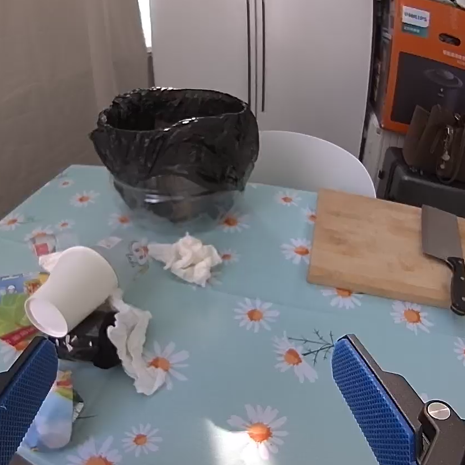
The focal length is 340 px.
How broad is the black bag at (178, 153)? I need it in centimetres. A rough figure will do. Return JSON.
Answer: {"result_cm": 25}
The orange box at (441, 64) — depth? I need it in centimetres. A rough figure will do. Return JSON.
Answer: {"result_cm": 81}
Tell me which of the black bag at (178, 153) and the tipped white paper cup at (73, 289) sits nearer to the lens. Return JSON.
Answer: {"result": "tipped white paper cup"}
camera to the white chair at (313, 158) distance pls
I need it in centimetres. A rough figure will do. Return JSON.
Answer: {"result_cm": 69}
